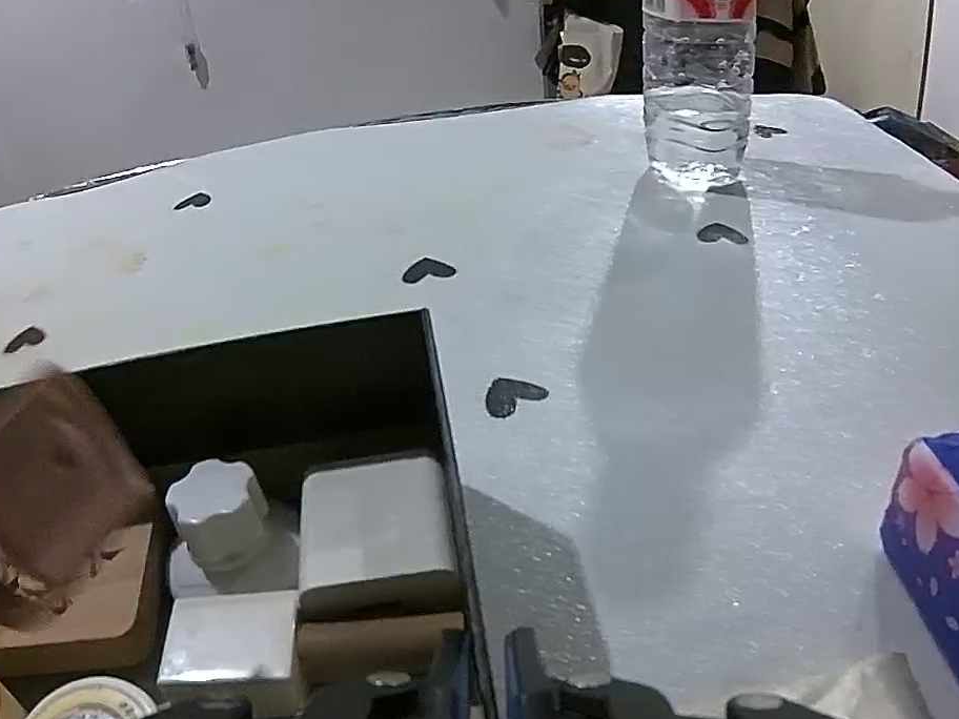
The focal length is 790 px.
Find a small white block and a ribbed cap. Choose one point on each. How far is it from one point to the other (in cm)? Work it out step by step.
Small white block: at (229, 638), depth ≈ 19.5 cm
Ribbed cap: at (216, 507), depth ≈ 21.3 cm
Gap across the image ≈ 3.5 cm
Depth gap = 21.3 - 19.5 = 1.8 cm
Total distance = √(gap across the image² + depth gap²) = √(3.5² + 1.8²) = 3.9 cm
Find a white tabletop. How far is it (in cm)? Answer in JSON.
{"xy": [287, 249], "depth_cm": 41.4}
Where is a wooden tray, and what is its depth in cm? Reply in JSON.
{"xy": [98, 628], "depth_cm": 20.1}
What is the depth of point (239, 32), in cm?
107.8
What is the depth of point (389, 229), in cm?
41.9
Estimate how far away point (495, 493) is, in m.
0.26
